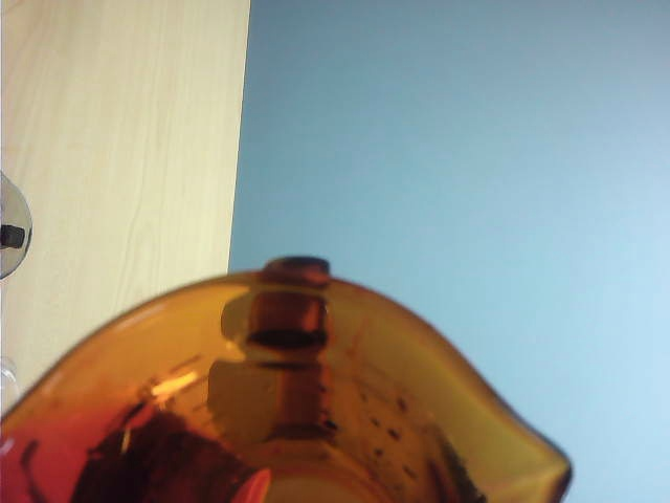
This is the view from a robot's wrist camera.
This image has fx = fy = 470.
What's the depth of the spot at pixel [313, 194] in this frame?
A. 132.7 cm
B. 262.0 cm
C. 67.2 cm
C
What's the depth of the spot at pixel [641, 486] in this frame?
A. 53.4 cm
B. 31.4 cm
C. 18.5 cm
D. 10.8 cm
A
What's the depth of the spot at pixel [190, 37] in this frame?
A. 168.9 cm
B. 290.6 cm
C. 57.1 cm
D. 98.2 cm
C
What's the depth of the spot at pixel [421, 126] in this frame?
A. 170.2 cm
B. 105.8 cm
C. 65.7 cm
C
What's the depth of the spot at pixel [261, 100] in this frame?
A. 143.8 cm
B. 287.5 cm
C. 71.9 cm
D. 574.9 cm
C
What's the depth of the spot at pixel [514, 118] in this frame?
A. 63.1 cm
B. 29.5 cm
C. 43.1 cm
A
